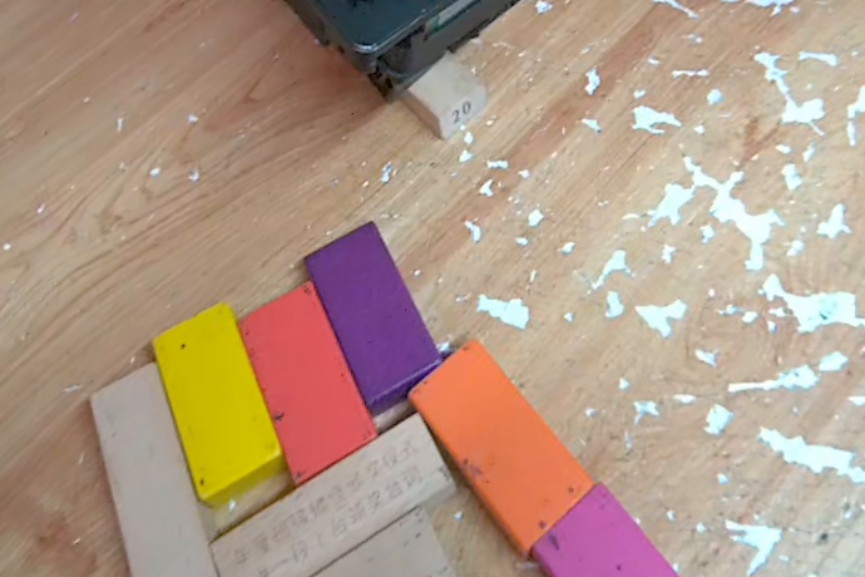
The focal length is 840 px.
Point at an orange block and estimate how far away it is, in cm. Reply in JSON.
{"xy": [524, 474], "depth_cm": 26.5}
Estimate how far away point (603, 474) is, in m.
0.28
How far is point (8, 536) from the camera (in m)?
0.29
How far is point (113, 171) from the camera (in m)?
0.35
